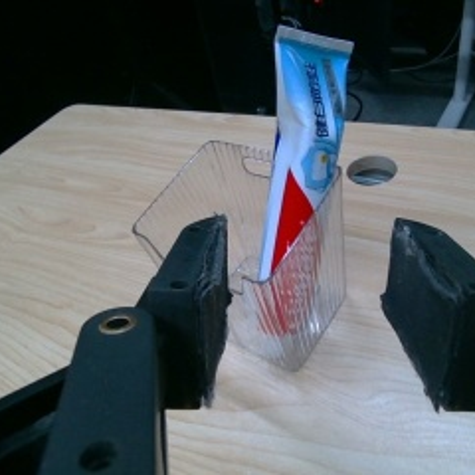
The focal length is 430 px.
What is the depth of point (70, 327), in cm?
36.4
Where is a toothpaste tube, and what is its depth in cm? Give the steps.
Pixel: (311, 54)
Edges: (275, 153), (335, 157)
Span in pixels = √((335 - 275)² + (157 - 153)²) = 60 px
Real span ≈ 3.5 cm
Depth = focal length · real span / span in pixels = 430 · 3.5 / 60 = 25.1 cm
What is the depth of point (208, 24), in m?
1.68
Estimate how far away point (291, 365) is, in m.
0.29
